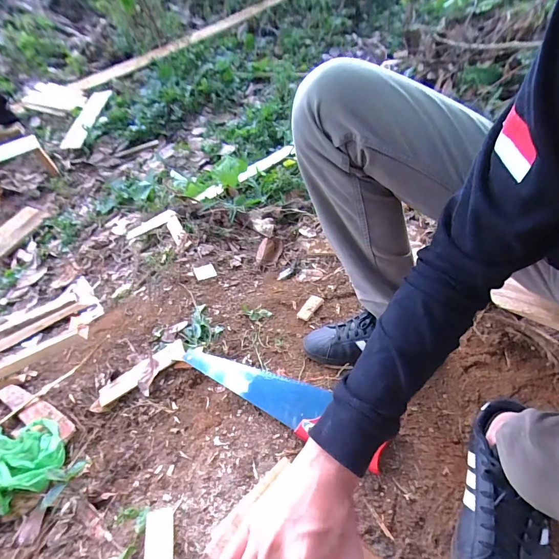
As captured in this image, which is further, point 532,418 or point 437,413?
point 437,413

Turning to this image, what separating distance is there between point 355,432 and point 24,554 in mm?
624

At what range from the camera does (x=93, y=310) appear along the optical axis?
3.579 ft

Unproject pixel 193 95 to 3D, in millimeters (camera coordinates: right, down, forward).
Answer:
(-543, -1165, 2099)

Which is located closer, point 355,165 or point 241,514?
point 241,514

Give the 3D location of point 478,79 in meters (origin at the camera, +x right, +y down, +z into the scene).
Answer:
(0.779, -0.783, 1.295)

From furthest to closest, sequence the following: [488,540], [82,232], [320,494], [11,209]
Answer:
1. [11,209]
2. [82,232]
3. [488,540]
4. [320,494]

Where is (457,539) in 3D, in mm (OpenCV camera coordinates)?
(226, 330, 421)

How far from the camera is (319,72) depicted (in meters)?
0.38

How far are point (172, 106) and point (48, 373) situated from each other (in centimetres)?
174.0

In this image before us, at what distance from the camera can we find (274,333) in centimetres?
77.0

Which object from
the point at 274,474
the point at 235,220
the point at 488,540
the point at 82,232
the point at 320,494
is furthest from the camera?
the point at 82,232

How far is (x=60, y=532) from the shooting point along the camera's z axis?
54.4 centimetres

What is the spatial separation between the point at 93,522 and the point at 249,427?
0.926 feet

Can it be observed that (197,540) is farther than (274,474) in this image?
Yes

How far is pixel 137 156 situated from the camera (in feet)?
5.98

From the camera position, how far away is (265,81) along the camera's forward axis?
2.42 m

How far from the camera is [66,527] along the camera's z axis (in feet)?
1.80

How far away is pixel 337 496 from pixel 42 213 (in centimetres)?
176.8

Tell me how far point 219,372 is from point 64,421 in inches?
15.13

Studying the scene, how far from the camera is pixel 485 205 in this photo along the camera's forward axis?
0.905 feet

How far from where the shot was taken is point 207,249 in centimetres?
111.2

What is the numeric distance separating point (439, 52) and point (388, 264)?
125.0 centimetres
